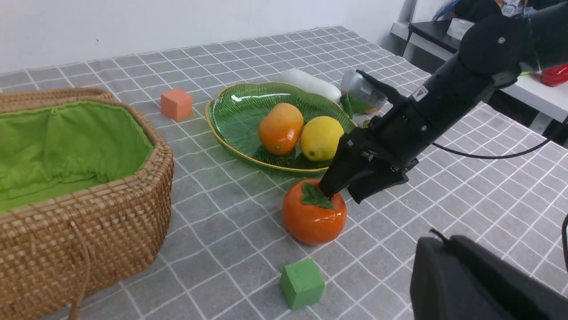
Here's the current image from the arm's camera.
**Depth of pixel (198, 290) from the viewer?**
The distance from the camera to pixel (198, 290) is 437mm.

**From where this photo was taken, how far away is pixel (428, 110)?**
The camera's distance to pixel (428, 110) comes out to 409mm.

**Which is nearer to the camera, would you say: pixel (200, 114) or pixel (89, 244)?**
Depth-wise, of pixel (200, 114) and pixel (89, 244), the nearer is pixel (89, 244).

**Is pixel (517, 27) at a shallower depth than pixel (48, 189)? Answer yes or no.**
yes

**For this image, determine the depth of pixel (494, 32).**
Pixel (494, 32) is at a depth of 368mm.

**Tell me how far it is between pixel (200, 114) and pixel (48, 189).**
The actual distance between pixel (200, 114) and pixel (48, 189) is close to 294mm.

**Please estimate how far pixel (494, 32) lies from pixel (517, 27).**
The direct distance between pixel (494, 32) and pixel (517, 27) works out to 19mm.

